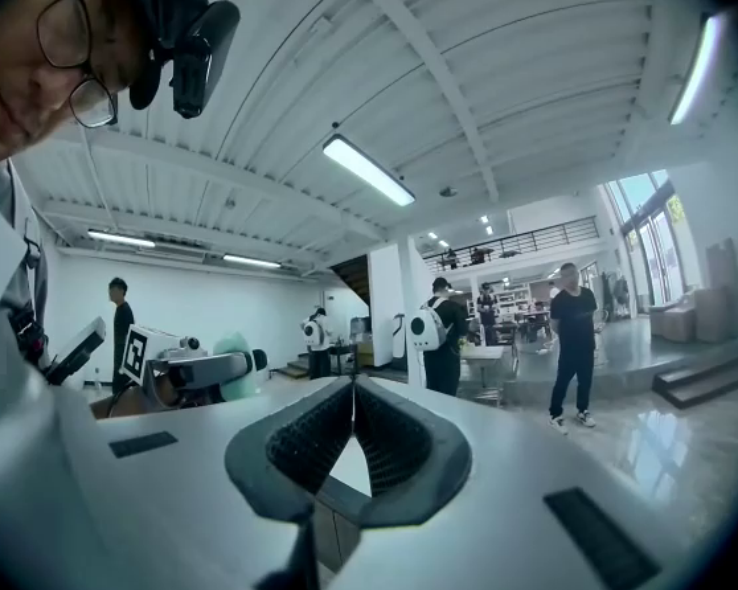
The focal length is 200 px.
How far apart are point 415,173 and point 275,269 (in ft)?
13.533

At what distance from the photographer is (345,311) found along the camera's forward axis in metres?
6.134

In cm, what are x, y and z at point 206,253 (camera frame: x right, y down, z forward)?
(-360.0, -88.8, 359.5)

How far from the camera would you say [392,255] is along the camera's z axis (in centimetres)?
421.3

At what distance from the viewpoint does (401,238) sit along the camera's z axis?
10.817ft

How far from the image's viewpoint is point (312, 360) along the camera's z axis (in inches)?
139.31

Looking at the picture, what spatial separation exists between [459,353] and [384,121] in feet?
7.796

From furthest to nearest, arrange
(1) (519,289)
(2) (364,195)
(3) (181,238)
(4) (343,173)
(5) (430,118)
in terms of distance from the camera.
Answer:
(1) (519,289)
(3) (181,238)
(2) (364,195)
(4) (343,173)
(5) (430,118)

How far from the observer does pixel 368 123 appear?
1335 millimetres

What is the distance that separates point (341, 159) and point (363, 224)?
1.729 meters

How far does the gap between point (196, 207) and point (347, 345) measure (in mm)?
3374

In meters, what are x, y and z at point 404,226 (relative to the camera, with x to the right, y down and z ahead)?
(0.605, -1.146, 3.267)

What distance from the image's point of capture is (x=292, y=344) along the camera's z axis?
5.317 m

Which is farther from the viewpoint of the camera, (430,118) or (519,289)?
(519,289)

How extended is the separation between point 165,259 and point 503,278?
9.732 meters

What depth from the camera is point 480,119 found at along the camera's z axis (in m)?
1.276

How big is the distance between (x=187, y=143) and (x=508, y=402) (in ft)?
15.371

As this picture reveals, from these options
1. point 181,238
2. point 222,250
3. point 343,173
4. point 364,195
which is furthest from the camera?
point 222,250

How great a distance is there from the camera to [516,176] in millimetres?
2077

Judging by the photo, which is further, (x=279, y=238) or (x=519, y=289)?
(x=519, y=289)

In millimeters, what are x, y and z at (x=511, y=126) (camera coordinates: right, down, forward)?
(1360, -1513, 1294)

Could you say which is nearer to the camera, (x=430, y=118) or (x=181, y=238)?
(x=430, y=118)

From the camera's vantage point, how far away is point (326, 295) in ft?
19.014
